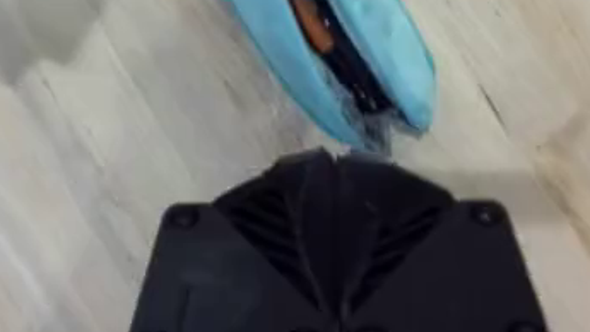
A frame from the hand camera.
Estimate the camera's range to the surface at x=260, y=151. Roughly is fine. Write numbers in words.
Thirty-nine centimetres.
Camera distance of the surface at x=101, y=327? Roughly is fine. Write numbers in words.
Forty centimetres.
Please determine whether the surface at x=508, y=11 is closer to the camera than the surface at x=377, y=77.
Nope.
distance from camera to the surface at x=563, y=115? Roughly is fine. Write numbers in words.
Thirty-eight centimetres.
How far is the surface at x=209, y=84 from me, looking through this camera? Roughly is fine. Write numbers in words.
Thirty-nine centimetres.
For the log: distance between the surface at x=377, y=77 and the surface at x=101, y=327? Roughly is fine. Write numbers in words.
Twenty-three centimetres.
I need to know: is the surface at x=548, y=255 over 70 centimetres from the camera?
Nope.
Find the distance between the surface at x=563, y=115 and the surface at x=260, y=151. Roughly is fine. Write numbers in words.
Nineteen centimetres.
